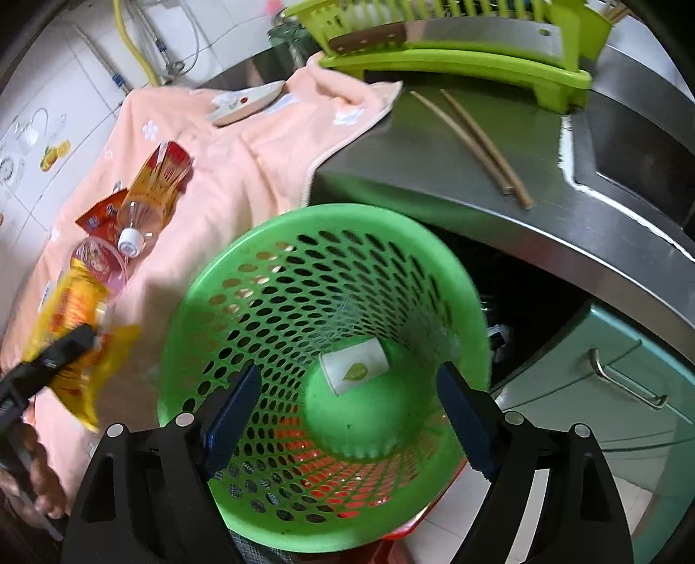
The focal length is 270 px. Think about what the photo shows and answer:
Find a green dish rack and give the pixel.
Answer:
(463, 63)

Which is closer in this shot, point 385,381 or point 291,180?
point 291,180

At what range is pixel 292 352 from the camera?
36.1 cm

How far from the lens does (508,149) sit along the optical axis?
0.542 ft

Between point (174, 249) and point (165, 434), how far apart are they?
0.218 m

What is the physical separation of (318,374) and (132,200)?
0.356 metres

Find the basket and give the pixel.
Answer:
(243, 303)

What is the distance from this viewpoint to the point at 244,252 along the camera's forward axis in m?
0.250

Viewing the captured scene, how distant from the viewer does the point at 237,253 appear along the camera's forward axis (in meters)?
0.248

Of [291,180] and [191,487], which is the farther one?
[291,180]

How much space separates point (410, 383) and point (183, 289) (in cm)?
31.4

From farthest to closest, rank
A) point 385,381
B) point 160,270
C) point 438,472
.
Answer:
1. point 385,381
2. point 160,270
3. point 438,472

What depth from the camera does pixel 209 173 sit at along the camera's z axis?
0.268m

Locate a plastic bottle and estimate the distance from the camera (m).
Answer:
[152, 190], 0.229 m

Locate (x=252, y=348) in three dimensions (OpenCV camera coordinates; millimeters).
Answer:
(-114, 63, 307)

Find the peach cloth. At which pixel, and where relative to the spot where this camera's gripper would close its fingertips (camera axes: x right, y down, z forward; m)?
(226,173), offset (-0.127, -0.165, 0.110)

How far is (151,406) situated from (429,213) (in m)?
0.346

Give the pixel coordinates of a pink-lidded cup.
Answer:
(102, 264)

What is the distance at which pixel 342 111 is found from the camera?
0.257 meters

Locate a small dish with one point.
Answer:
[243, 104]

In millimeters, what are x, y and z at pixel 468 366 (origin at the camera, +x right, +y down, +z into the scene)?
(68, 39, 134)

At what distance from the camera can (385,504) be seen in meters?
0.117

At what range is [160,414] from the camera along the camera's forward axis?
0.174m
